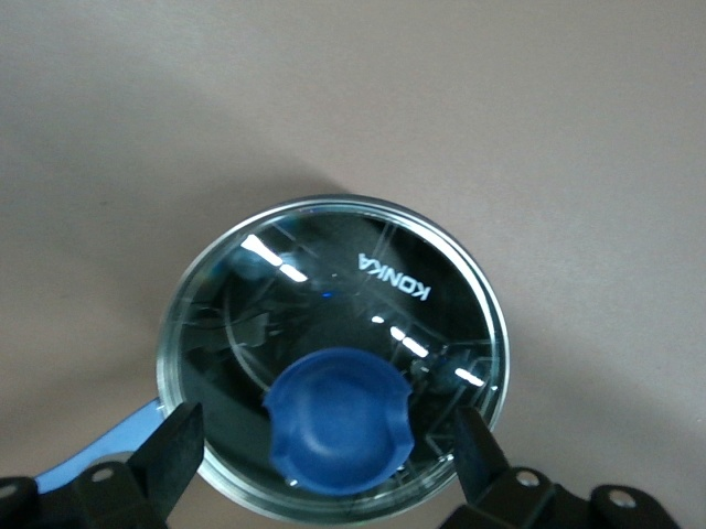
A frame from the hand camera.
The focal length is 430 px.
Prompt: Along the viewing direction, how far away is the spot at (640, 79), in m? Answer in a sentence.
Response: Relative to the camera, the spot at (640, 79) sits at a depth of 0.275 metres.

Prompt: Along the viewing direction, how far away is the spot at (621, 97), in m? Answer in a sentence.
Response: Relative to the camera, the spot at (621, 97) sits at a depth of 0.276 metres.

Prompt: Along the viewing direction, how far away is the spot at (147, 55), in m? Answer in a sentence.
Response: Relative to the camera, the spot at (147, 55) sits at a depth of 0.255 metres.

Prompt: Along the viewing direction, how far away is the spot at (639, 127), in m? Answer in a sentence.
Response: Relative to the camera, the spot at (639, 127) sits at a depth of 0.281 metres.

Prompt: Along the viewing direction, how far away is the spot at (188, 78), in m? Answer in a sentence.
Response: Relative to the camera, the spot at (188, 78) sits at a depth of 0.259 metres.

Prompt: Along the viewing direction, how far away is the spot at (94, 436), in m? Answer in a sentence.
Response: Relative to the camera, the spot at (94, 436) sits at a depth of 0.300 metres.

